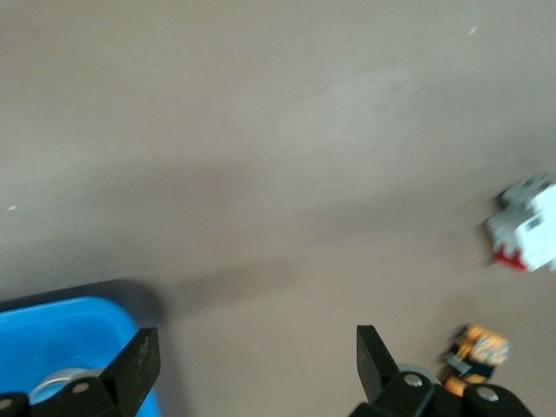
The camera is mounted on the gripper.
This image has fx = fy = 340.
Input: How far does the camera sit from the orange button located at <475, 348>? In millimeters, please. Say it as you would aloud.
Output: three hundred six millimetres
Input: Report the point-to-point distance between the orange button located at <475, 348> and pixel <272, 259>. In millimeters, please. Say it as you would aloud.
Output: two hundred five millimetres
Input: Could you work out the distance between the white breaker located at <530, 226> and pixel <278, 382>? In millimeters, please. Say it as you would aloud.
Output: two hundred sixty-two millimetres
